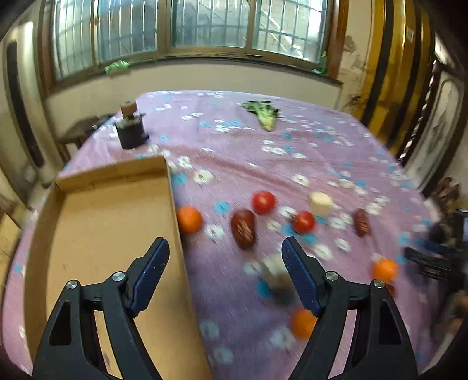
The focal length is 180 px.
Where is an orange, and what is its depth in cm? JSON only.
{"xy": [189, 217], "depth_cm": 19.7}
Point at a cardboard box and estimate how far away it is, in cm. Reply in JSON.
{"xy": [99, 219], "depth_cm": 20.4}
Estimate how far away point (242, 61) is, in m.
1.005
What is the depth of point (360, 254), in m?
0.192
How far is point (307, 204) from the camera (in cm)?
25.0
